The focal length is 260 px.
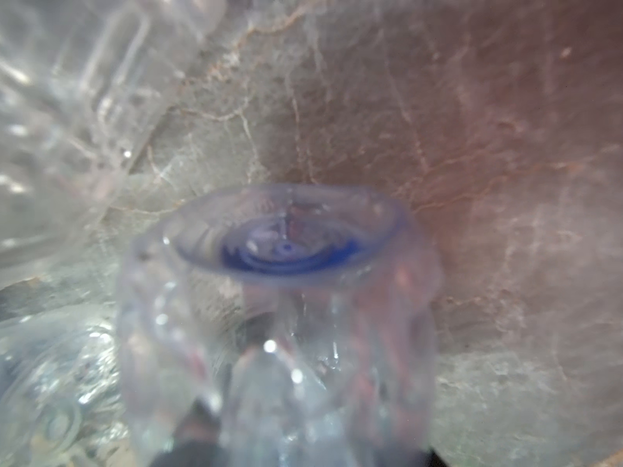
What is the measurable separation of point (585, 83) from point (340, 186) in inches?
2.69

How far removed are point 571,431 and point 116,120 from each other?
0.210 m

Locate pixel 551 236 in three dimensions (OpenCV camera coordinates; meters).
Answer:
(0.076, 0.001, 0.090)

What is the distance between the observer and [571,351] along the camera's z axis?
10.9 cm

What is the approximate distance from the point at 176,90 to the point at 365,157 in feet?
0.185

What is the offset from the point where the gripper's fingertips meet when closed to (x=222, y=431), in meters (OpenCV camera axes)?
(-0.017, 0.004, -0.022)

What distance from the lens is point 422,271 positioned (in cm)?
9.4

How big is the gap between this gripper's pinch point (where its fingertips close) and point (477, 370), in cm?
7.5

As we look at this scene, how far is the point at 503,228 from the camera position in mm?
89

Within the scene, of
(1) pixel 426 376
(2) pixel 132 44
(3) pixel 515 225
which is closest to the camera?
(2) pixel 132 44

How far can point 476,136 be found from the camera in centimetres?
7.8

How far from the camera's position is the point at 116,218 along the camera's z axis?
0.269ft

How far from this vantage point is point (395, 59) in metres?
0.070

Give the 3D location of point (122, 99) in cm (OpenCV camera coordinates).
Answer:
(-5.4, -3.6, 7.0)

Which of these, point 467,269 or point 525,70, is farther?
point 467,269

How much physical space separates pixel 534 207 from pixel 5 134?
16.2 cm

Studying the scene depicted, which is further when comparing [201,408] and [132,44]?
[201,408]

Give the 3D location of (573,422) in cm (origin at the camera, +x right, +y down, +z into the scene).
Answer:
(11.2, 7.6, 12.4)

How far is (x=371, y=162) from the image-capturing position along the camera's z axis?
79mm

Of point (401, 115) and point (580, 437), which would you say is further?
point (580, 437)

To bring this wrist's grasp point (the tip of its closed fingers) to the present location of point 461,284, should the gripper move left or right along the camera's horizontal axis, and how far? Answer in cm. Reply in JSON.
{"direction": "right", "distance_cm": 6.0}

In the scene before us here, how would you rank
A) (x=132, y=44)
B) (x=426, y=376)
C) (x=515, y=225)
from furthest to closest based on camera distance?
(x=426, y=376) → (x=515, y=225) → (x=132, y=44)

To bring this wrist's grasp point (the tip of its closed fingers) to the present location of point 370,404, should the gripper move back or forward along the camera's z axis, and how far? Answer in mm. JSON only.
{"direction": "back", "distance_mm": 22}

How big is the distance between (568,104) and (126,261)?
0.141 m

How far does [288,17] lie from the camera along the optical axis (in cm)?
6.5

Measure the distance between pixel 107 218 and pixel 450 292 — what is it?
0.120 m

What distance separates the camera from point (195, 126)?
0.073m
